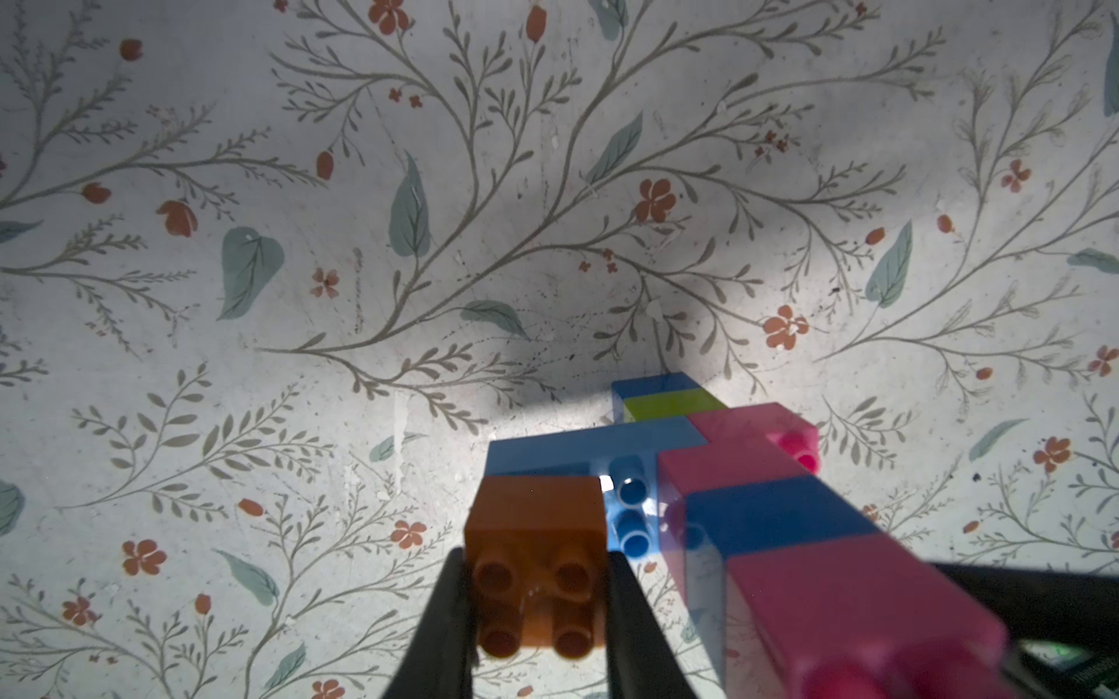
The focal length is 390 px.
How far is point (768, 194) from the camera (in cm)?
15.3
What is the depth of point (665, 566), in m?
0.186
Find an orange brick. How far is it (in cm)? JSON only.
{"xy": [536, 532], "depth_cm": 8.4}
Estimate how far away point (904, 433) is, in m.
0.184
